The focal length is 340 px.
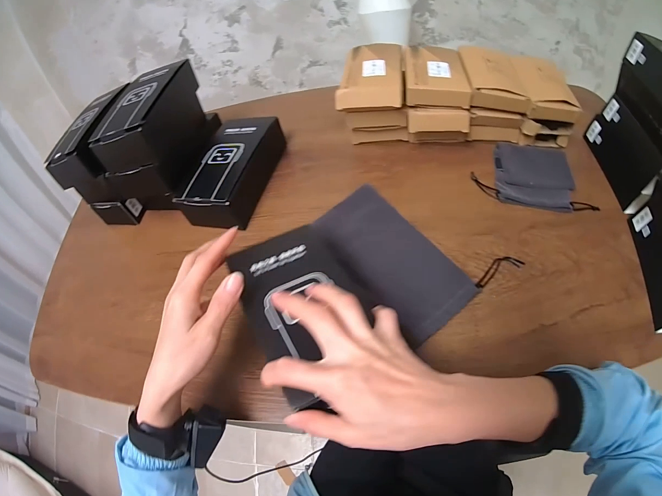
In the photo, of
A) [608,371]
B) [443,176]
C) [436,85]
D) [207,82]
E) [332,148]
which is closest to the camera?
[608,371]

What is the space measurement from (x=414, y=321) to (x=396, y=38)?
1034 millimetres

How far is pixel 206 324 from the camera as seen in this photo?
24.9 cm

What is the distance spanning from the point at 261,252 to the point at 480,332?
0.240 meters

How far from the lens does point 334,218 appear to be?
42.9cm

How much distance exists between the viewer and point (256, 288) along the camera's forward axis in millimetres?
311

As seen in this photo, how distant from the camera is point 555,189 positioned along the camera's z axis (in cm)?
39.3

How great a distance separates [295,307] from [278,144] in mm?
347

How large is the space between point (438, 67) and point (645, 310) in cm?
44.4

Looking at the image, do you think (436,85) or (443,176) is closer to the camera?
(436,85)

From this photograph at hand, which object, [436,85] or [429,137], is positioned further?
[429,137]

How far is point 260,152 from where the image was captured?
18.13 inches

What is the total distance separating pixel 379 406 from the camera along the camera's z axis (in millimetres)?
187

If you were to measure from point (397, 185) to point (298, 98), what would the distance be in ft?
1.080

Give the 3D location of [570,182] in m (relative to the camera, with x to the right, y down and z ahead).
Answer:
(0.348, -0.100, 0.392)

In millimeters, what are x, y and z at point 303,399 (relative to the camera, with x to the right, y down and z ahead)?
(-22, 107, 220)

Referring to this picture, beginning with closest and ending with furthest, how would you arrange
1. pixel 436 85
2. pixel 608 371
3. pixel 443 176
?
1. pixel 608 371
2. pixel 436 85
3. pixel 443 176

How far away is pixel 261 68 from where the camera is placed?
1.402 metres

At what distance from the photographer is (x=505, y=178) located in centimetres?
41.6

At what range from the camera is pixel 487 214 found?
1.297 ft

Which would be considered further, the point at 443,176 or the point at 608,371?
the point at 443,176

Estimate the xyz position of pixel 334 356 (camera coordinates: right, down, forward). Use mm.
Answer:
(1, 73, 218)

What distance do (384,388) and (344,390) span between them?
0.082 feet
